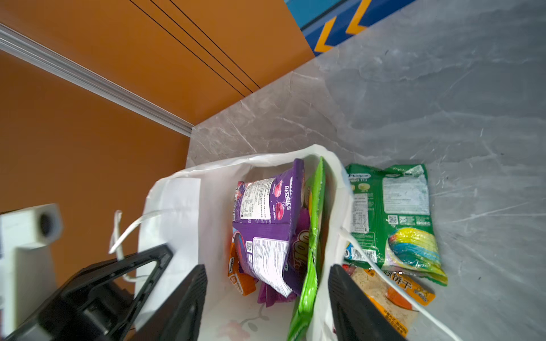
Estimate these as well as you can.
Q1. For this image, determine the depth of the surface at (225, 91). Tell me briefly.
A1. 68.0 cm from the camera.

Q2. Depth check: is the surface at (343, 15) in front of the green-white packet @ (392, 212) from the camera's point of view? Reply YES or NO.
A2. NO

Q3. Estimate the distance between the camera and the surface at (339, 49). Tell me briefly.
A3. Roughly 47.7 cm from the viewpoint.

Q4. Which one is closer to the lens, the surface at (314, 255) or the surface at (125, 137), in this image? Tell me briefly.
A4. The nearer one is the surface at (314, 255).

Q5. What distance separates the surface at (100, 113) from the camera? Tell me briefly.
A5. I'd say 64.2 cm.

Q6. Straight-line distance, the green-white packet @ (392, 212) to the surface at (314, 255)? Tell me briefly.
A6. It comes to 20.5 cm.

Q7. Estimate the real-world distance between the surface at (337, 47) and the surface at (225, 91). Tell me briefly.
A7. Just about 38.2 cm.

